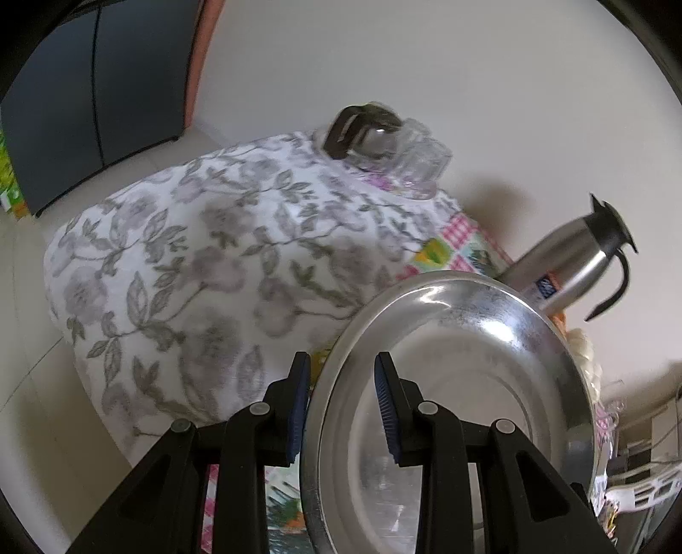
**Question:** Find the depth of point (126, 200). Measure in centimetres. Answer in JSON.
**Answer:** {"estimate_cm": 24.5}

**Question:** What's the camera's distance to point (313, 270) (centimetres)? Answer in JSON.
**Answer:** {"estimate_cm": 29.2}

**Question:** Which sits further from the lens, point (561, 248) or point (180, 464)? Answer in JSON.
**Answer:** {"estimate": "point (561, 248)"}

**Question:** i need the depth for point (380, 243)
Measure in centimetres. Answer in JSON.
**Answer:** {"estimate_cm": 35.6}

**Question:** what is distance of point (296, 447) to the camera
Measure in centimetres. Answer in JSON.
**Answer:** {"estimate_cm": 7.1}

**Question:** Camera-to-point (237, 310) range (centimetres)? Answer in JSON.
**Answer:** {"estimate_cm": 23.8}

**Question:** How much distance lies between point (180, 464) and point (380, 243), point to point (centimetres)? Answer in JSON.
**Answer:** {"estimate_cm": 34.3}

